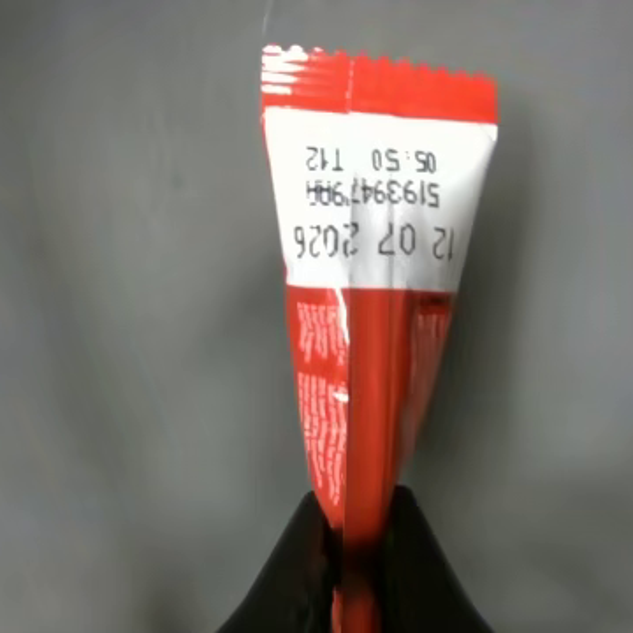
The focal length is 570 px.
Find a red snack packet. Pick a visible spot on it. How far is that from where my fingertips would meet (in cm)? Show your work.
Where the fingertips would meet: at (356, 520), depth ≈ 9.5 cm
Red snack packet: at (378, 123), depth ≈ 7.9 cm
Forward = object depth − fingertip depth = 7.9 − 9.5 = -1.6 cm
Right of the fingertips ≈ 0.3 cm
Down from the fingertips ≈ -6.1 cm
Distance = √(forward² + right² + down²) = √((-1.6)² + 0.3² + (-6.1)²) = 6.3 cm
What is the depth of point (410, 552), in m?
0.07
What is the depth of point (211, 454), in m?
0.13
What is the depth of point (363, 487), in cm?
8.2
